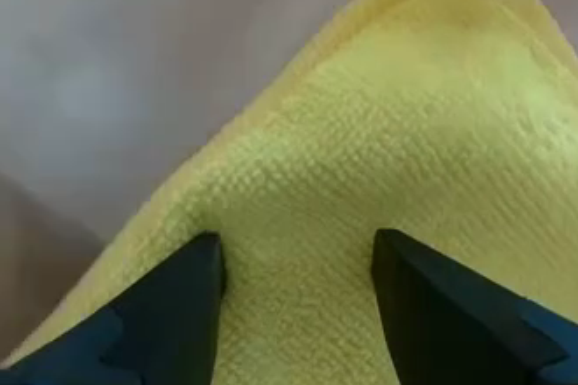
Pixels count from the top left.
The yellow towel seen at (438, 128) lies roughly 3.6 centimetres from the fingertips.
